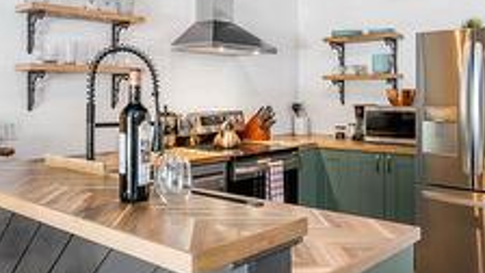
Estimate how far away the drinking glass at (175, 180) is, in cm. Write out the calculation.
Edge pixels: (171, 151), (171, 203)
Actual span: about 14.3 cm
Span in the image = 203 - 151 = 52 px
Focal length: about 510 px
Depth = focal length * actual span / span in the image = 510 * 14.3 / 52 = 140.2 cm
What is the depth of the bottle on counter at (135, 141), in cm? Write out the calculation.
Edge pixels: (135, 80), (132, 203)
Actual span: about 30.9 cm
Span in the image = sqrt((135 - 132)^2 + (203 - 80)^2) = 123 px
Depth = focal length * actual span / span in the image = 510 * 30.9 / 123 = 128.1 cm
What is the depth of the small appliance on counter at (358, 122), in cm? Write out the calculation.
Edge pixels: (359, 104), (358, 140)
Actual span: about 33.6 cm
Span in the image = sqrt((359 - 358)^2 + (140 - 104)^2) = 36 px
Depth = focal length * actual span / span in the image = 510 * 33.6 / 36 = 476.0 cm
